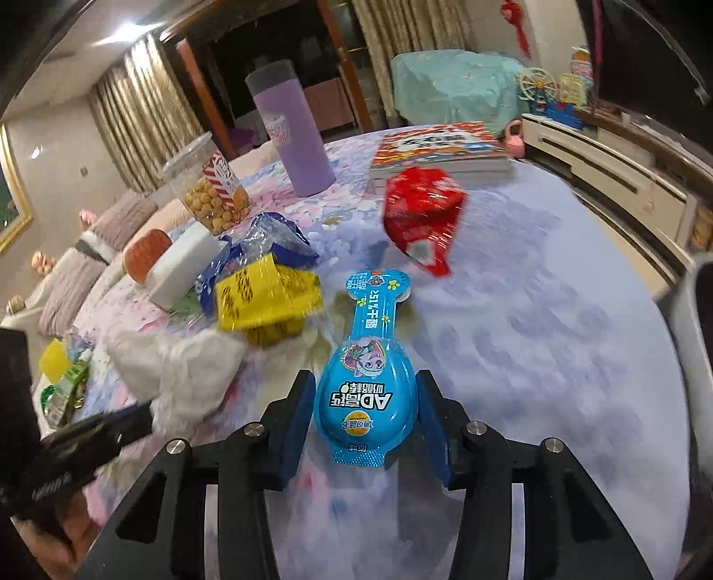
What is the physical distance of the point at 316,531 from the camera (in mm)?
91

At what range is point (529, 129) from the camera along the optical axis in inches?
45.97

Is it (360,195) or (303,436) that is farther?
(360,195)

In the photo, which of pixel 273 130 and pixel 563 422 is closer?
pixel 563 422

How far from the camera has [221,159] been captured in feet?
1.06

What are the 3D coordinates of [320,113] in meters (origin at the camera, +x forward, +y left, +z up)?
(2.858, 0.536, 2.466)

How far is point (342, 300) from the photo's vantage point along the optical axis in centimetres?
18.1

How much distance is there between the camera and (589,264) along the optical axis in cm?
13.6

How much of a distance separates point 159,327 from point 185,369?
167 mm

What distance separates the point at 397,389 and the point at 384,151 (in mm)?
318

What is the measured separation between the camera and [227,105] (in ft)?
8.04

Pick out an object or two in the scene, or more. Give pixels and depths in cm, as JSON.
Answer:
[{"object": "blue snack packet", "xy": [368, 388], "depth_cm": 10.5}]

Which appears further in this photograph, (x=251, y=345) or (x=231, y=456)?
(x=251, y=345)

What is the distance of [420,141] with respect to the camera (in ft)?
1.04

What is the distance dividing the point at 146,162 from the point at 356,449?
10.033 feet

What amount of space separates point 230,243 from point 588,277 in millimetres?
263

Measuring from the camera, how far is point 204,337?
0.455 feet

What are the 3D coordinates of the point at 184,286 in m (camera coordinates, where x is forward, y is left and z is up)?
(0.204, 0.155, 0.017)
